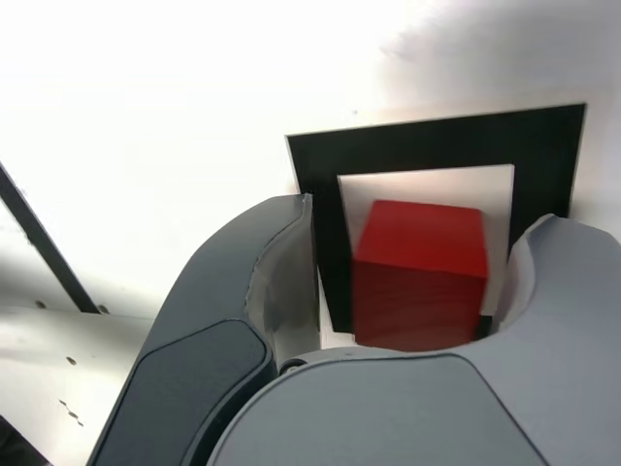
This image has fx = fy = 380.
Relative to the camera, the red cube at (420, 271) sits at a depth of 5 inches.
